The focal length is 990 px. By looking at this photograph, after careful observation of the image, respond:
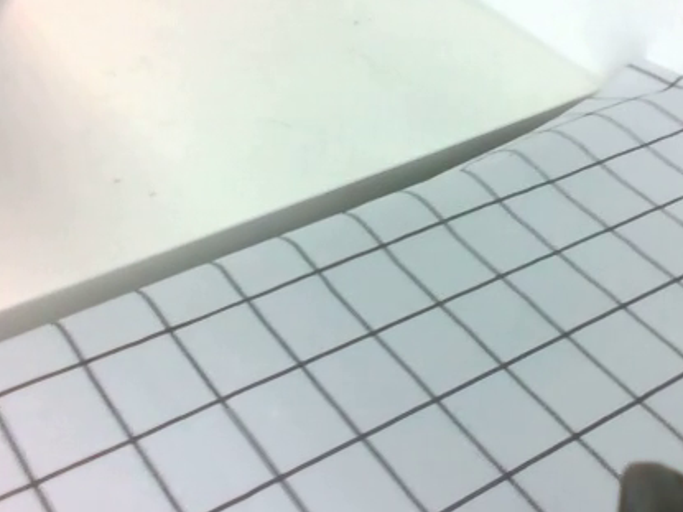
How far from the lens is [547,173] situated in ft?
1.934

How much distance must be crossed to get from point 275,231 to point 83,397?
0.504 ft

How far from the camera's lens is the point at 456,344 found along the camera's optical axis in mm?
475

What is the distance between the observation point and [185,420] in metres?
0.430

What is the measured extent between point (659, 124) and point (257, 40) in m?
0.278

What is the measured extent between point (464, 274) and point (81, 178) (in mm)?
220

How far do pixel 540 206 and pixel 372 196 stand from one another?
9.8cm

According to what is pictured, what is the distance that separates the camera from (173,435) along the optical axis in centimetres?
42.3

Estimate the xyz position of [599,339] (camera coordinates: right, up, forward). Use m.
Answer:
(0.127, -0.041, 0.484)

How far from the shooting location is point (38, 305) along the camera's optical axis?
0.482m

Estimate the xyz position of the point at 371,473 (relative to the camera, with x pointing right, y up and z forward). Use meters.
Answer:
(0.012, -0.091, 0.413)

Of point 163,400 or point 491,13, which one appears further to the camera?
point 491,13

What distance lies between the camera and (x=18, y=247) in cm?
51.2

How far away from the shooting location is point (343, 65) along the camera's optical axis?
680 mm

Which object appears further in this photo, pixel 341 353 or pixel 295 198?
pixel 295 198

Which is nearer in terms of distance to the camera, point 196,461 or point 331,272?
point 196,461

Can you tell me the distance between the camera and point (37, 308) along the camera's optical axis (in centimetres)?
48.2

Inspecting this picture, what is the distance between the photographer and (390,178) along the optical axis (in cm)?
59.0

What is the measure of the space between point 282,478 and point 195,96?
30.5 cm

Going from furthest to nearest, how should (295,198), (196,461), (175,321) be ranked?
(295,198)
(175,321)
(196,461)

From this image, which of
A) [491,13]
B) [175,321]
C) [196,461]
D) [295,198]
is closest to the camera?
[196,461]

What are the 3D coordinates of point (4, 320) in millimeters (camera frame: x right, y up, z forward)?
(-158, -30, 475)

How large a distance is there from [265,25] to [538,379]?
367 millimetres
